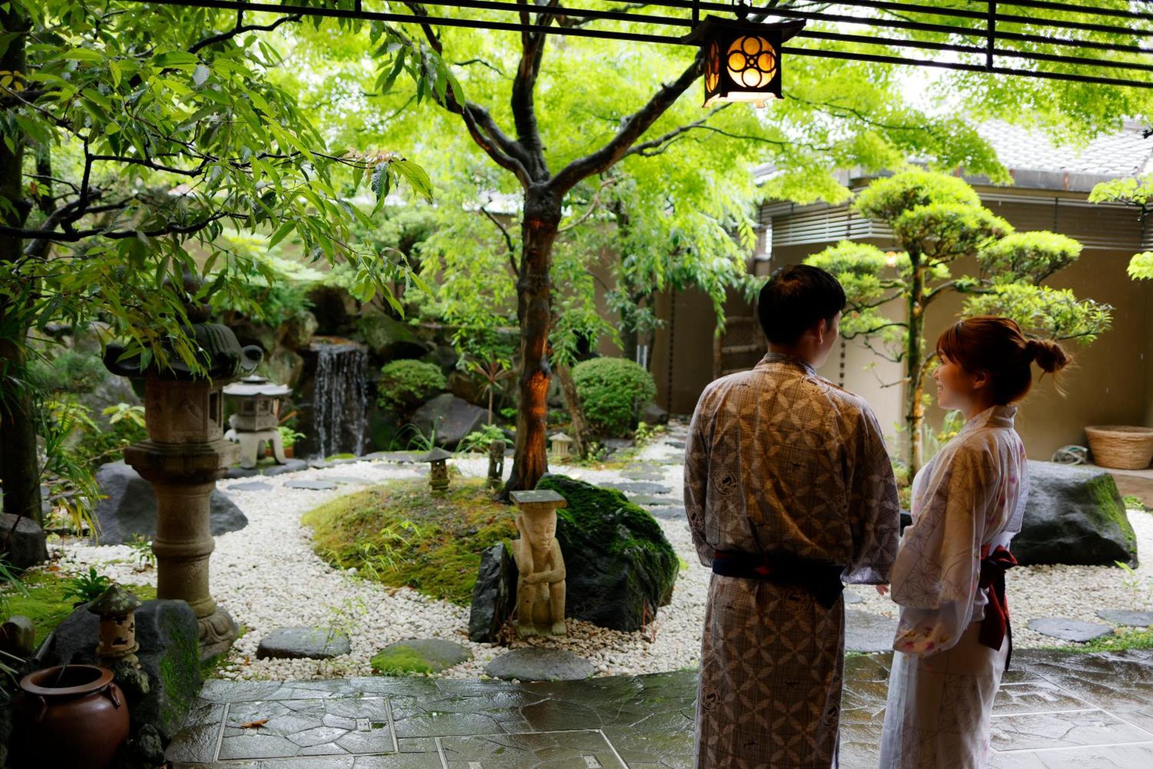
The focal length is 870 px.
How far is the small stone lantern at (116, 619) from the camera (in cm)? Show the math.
Edges: (113, 583), (113, 663)
Real size: about 36.2 cm
Size in pixels = 663 - 583 = 80 px
Distance = focal length * real size / size in pixels = 870 * 36.2 / 80 = 393.7 cm
